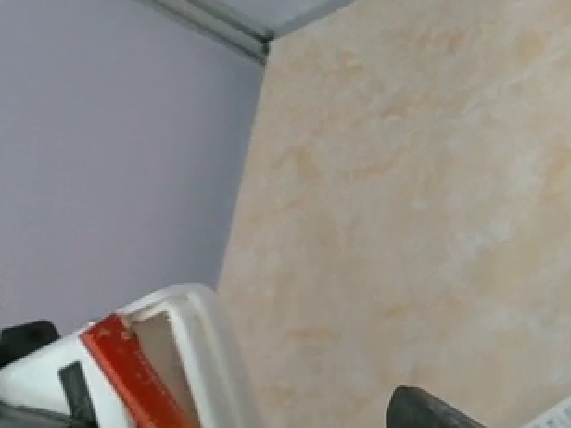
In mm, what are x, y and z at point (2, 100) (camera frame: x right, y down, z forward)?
(-269, -107, 747)

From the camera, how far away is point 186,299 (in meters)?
0.19

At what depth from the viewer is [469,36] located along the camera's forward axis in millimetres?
654

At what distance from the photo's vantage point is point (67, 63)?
797mm

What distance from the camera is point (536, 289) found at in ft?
1.71

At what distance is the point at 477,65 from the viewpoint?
63.5 cm

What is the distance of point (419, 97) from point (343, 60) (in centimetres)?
12.5

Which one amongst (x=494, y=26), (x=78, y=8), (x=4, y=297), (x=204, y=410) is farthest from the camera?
(x=78, y=8)

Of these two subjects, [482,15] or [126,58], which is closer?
[482,15]

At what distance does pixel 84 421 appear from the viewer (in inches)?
8.04

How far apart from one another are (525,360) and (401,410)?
390mm

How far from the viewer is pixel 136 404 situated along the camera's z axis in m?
0.18

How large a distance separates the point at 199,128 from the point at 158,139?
0.179ft

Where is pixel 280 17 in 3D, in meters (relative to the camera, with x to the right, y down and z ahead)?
(-0.008, -0.209, 0.891)

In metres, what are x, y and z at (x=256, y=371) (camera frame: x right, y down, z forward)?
(-0.027, 0.141, 0.708)

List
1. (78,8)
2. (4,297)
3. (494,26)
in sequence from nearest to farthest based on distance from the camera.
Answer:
(494,26), (4,297), (78,8)

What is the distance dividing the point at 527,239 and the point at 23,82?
0.49 metres

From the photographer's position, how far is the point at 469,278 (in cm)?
56.3

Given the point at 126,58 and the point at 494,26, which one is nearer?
the point at 494,26

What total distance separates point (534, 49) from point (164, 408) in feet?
1.61

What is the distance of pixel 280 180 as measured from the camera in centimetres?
78.4

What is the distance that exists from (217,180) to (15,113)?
23.7cm
